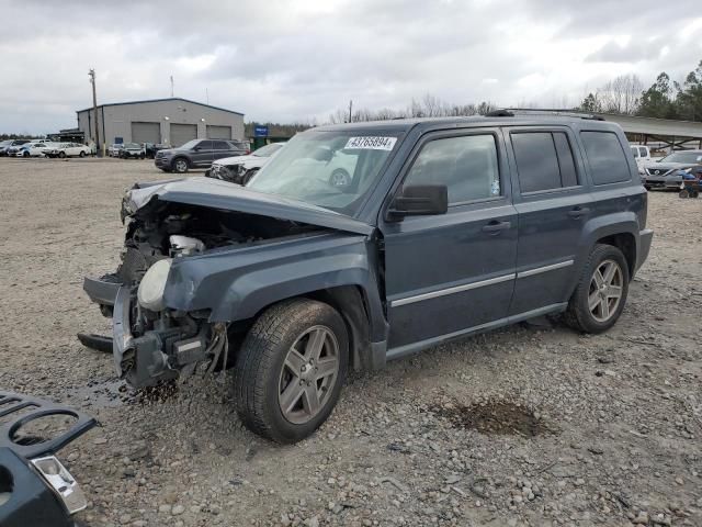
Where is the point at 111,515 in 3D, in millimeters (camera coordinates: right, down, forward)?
(-1116, 1172, 2656)

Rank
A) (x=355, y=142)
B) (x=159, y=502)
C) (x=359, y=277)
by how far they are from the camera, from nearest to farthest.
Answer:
(x=159, y=502) < (x=359, y=277) < (x=355, y=142)

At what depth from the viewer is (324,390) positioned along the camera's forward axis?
132 inches

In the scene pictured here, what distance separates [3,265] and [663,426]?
7500 mm

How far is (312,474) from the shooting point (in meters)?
2.98

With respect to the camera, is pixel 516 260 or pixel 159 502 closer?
pixel 159 502

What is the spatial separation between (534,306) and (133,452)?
9.95ft

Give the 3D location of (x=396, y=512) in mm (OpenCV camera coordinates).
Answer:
(216, 1177, 2701)

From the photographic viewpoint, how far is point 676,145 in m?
52.1

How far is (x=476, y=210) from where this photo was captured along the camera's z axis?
3895 mm

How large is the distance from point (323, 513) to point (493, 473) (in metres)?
0.93

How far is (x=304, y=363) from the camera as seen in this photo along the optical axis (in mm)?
3193

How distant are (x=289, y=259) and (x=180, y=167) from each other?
80.6 ft

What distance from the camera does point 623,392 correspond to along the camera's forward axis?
391 cm

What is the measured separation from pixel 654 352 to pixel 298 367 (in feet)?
10.1

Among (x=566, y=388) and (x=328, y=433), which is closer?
(x=328, y=433)

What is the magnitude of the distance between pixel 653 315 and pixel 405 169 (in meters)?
3.35

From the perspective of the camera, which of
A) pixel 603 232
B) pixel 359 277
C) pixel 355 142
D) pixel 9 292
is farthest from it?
pixel 9 292

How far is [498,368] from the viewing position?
4.32 metres

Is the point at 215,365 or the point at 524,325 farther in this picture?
the point at 524,325

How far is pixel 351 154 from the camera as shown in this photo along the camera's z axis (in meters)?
3.93

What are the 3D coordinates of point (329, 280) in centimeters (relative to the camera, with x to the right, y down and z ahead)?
(-12, 9, 315)

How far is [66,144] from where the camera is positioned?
4897cm
